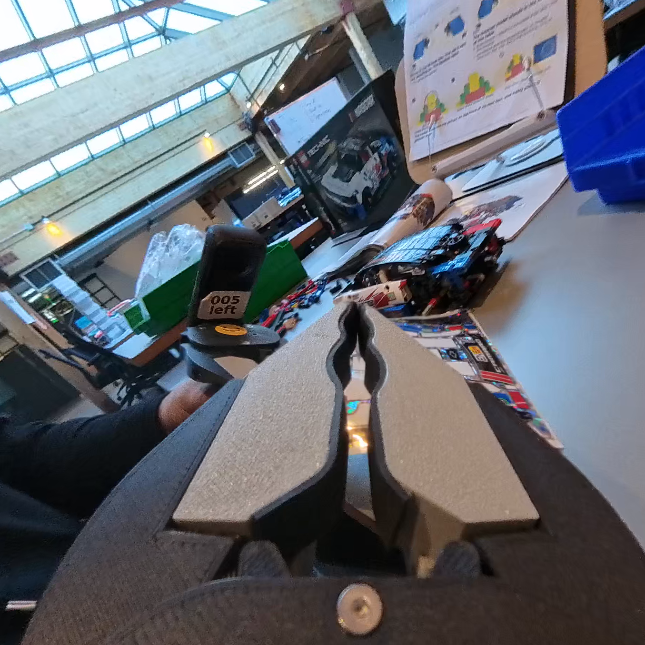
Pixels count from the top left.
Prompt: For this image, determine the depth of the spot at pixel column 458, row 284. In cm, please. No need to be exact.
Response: 36

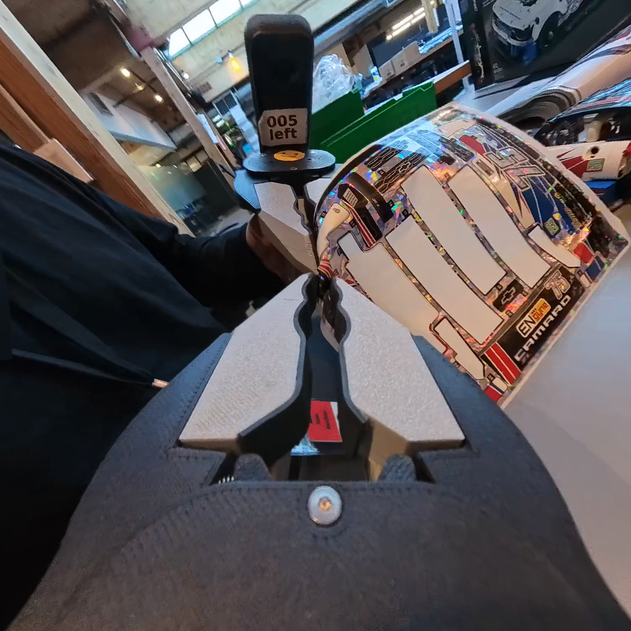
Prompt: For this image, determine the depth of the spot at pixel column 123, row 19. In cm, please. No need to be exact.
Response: 383

